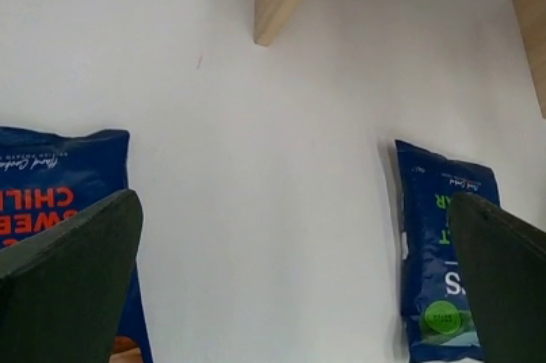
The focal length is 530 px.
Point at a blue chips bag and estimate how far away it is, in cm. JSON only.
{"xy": [434, 308], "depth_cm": 44.3}
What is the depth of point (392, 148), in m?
0.53
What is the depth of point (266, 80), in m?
0.49
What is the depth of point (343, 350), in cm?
41.8
